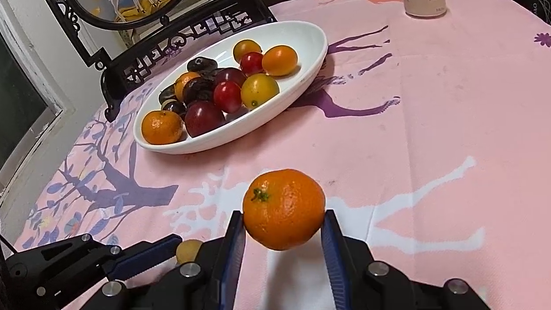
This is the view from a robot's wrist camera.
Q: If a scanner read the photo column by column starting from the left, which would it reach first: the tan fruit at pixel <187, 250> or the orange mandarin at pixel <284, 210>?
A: the tan fruit
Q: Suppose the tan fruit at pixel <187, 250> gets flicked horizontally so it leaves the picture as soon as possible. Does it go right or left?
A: left
